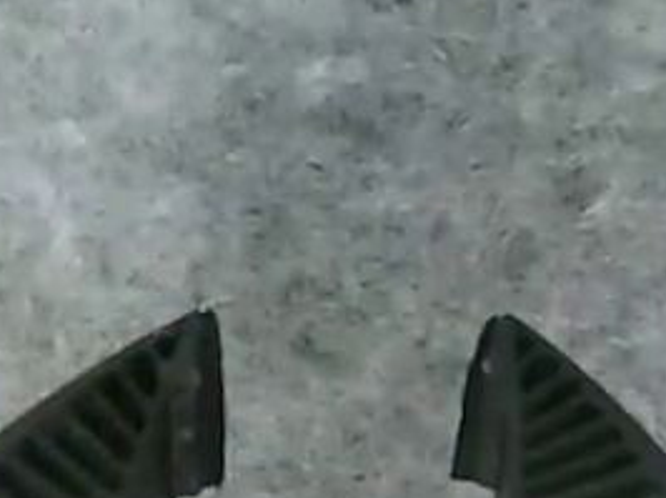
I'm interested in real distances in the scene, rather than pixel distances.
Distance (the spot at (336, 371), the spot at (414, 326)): 1.1 centimeters
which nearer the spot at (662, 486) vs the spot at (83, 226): The spot at (662, 486)
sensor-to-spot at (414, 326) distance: 14.6 centimeters
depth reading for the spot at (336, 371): 14.6 centimeters
